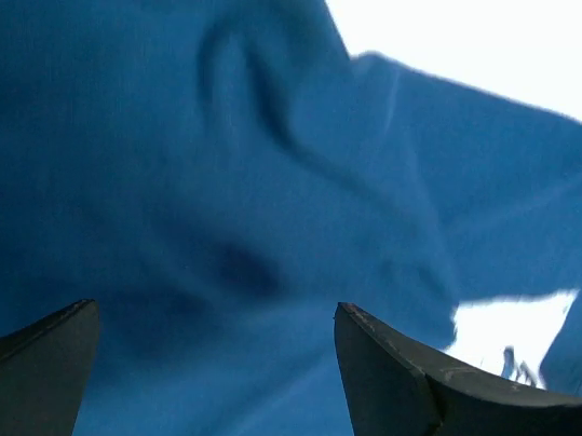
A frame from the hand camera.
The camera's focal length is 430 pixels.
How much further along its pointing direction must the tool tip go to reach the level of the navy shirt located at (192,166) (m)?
Approximately 0.043 m.
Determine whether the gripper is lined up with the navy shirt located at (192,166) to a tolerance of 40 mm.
Yes.
